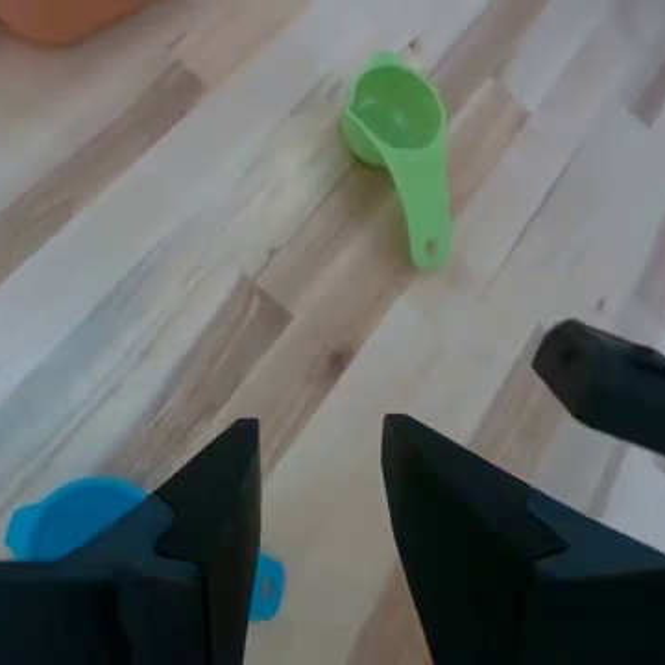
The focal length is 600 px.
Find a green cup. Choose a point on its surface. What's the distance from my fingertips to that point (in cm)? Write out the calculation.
Where the fingertips would meet: pixel (321, 443), depth ≈ 11.0 cm
Green cup: pixel (396, 126), depth ≈ 41.2 cm
Ahead = object depth - fingertip depth = 41.2 - 11.0 = 30.2 cm
Right of the fingertips ≈ 8.0 cm
Down from the fingertips ≈ -16.6 cm
Distance = sqrt(ahead^2 + right^2 + down^2) = sqrt(30.2^2 + 8.0^2 + (-16.6)^2) = 35.4 cm
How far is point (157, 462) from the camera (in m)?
0.31
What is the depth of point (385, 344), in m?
0.38
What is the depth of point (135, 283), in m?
0.34
